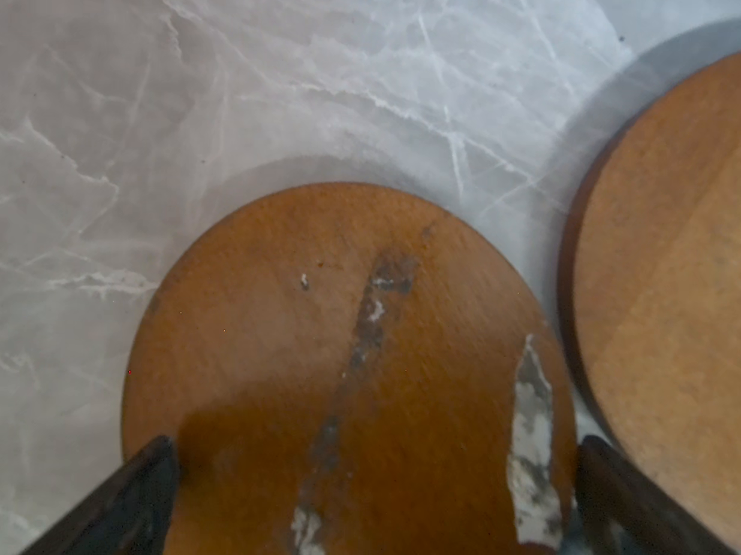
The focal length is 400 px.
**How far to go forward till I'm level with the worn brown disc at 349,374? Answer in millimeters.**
11

